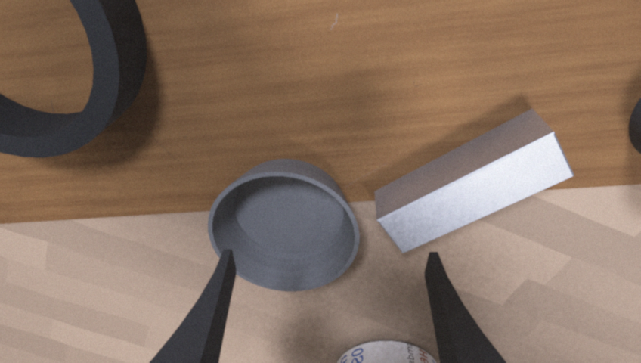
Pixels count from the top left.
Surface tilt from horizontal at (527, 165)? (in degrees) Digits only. 0
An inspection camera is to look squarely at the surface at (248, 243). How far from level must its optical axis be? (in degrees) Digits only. 17
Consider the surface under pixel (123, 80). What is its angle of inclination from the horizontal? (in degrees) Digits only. 90
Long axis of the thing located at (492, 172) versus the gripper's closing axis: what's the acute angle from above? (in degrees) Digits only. 35
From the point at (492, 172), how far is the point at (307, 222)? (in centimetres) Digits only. 8.9
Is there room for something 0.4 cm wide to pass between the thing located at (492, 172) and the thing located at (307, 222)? yes
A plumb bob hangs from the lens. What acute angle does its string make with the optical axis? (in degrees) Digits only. 32
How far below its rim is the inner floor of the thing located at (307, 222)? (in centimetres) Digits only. 1.9
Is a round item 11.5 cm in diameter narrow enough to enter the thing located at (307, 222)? no
